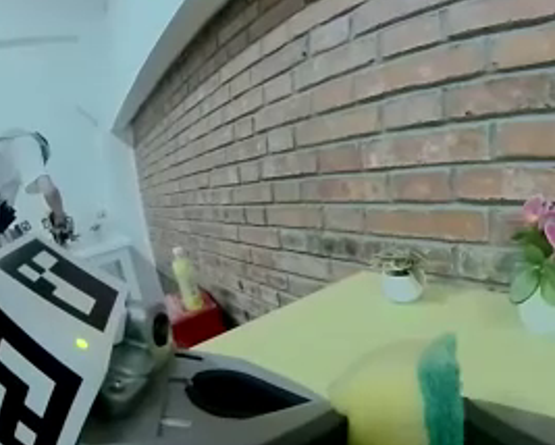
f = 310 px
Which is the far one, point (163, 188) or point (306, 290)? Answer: Point (163, 188)
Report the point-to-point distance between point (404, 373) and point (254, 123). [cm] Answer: Roughly 80.5 cm
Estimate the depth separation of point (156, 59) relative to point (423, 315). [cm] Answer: Roughly 80.8 cm
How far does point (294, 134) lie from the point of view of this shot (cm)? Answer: Roughly 68.9 cm
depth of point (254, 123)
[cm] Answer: Roughly 82.1 cm
